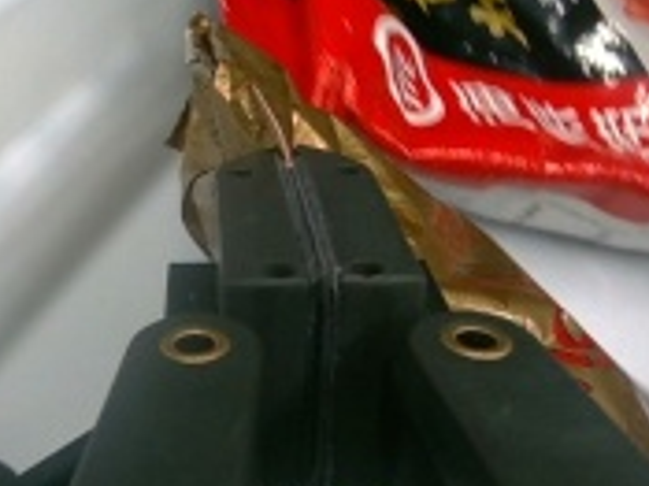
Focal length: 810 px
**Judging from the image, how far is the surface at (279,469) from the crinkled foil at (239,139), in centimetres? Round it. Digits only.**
6

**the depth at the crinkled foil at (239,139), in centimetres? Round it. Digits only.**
13

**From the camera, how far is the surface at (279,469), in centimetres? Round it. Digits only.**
9

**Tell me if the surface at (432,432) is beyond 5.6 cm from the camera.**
Yes

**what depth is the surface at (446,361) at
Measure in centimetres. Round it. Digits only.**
8

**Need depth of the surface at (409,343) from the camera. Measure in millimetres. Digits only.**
79

